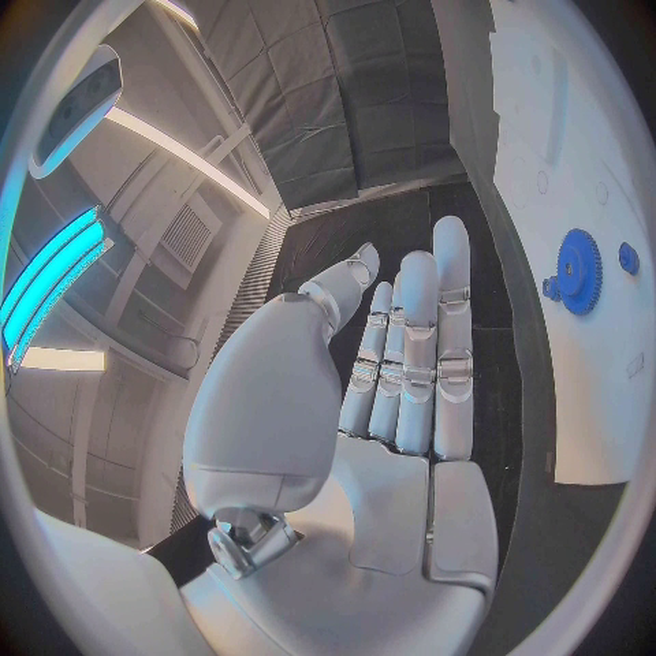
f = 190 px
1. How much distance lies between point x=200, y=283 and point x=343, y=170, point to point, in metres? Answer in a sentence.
A straight line from point x=200, y=283 to point x=343, y=170 would be 1.498 metres long.
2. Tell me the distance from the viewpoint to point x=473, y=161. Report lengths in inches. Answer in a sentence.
Measured from the camera, point x=473, y=161 is 11.7 inches away.
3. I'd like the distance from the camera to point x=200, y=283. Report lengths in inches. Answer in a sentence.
The estimated depth of point x=200, y=283 from the camera is 59.6 inches.
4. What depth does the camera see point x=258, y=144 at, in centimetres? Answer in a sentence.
Relative to the camera, point x=258, y=144 sits at a depth of 86.6 centimetres.
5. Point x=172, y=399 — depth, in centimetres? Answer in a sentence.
Point x=172, y=399 sits 115.7 centimetres from the camera.
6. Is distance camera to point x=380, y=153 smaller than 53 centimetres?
No
